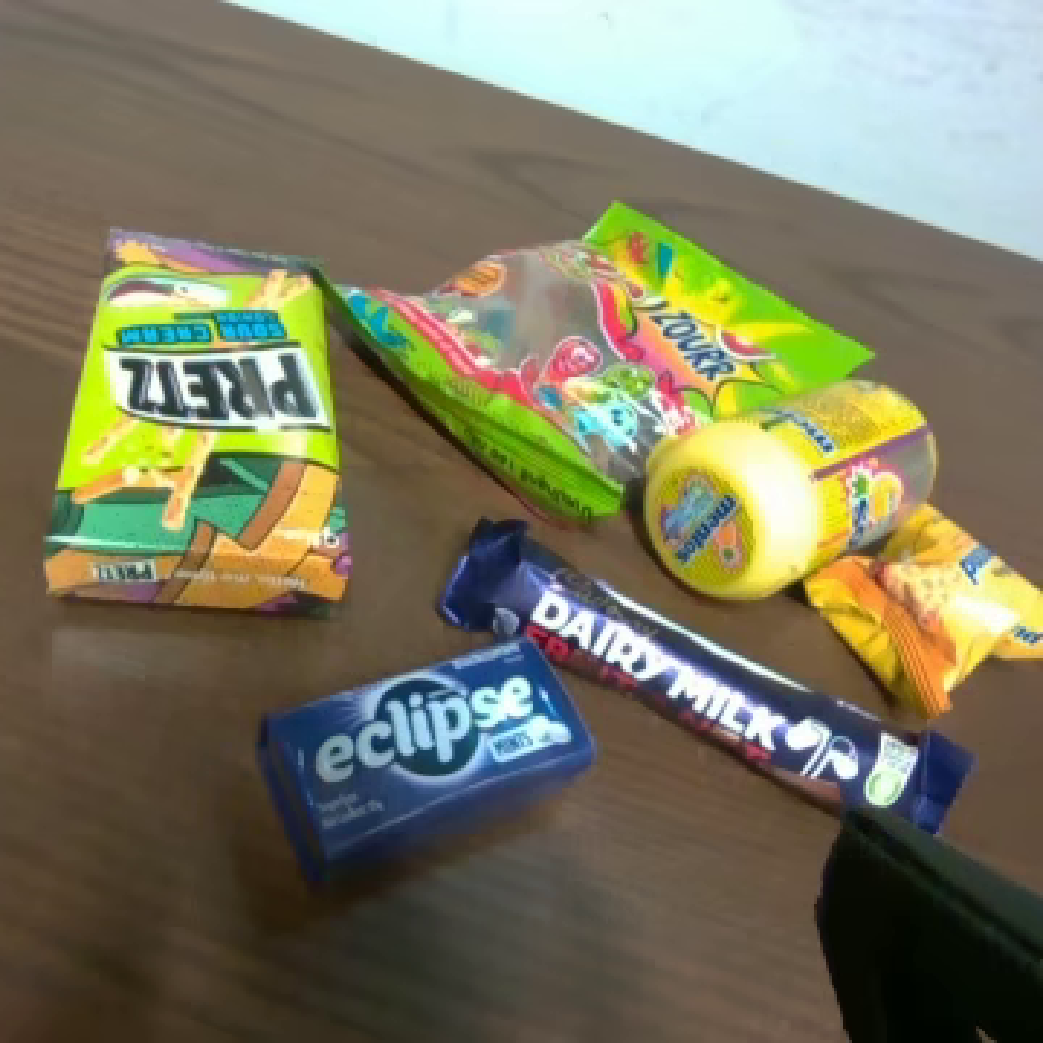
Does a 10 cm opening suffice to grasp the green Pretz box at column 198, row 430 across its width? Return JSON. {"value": true}
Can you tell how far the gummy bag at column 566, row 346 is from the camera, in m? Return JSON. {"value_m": 0.34}
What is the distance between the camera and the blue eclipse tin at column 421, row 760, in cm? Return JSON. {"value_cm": 22}
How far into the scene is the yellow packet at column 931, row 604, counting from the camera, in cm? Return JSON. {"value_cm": 28}
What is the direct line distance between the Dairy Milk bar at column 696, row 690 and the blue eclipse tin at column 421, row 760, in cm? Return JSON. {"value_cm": 8}
